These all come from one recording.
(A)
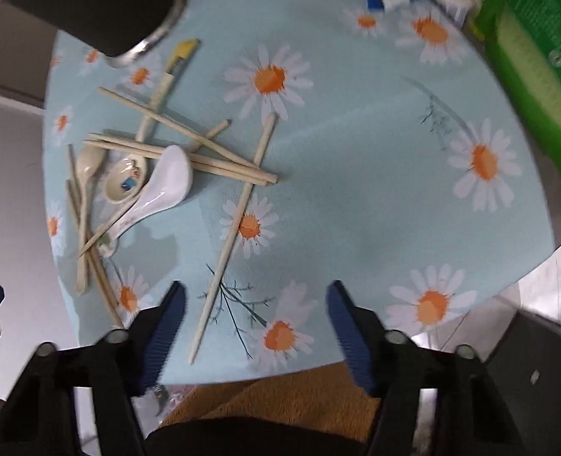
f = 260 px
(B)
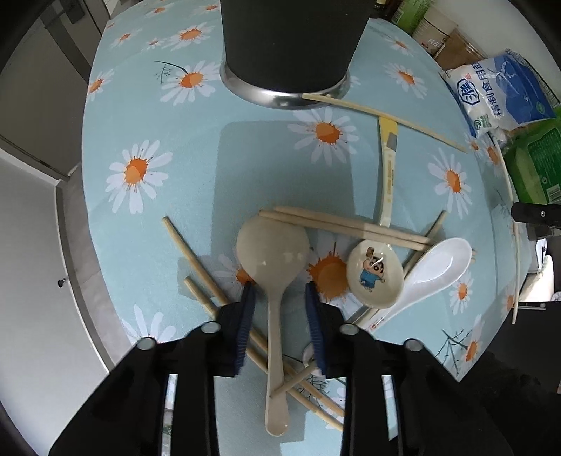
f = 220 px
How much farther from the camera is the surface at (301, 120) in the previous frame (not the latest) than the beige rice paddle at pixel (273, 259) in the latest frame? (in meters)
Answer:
0.043 m.
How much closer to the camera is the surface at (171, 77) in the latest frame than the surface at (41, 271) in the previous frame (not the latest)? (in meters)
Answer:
0.733 m.
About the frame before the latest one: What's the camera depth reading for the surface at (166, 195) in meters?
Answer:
0.175 m.
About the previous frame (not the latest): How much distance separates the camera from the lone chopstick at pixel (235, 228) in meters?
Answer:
0.175 m.
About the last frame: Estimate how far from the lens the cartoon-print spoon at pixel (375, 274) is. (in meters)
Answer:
0.132 m.
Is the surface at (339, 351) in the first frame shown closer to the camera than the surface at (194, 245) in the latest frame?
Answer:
No.
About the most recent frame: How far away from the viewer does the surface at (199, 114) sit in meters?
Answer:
0.142 m.
